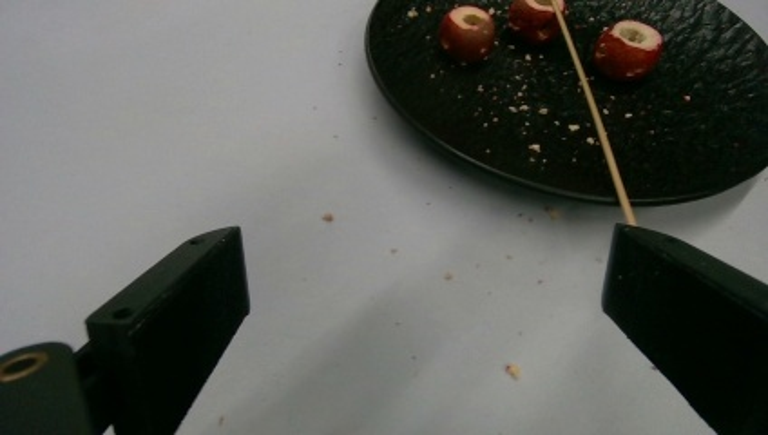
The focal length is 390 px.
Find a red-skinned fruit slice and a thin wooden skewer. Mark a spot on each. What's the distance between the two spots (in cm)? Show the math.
Red-skinned fruit slice: pixel (468, 28), depth ≈ 19.8 cm
Thin wooden skewer: pixel (620, 185), depth ≈ 15.5 cm
Difference across the image ≈ 9.8 cm
Depth difference = 19.8 - 15.5 = 4.3 cm
Distance = √(difference across the image² + depth difference²) = √(9.8² + 4.3²) = 10.7 cm
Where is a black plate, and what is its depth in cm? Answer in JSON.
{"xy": [683, 118], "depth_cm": 18.8}
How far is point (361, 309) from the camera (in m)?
0.148
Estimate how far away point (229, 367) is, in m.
0.137
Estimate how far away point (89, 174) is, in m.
0.182
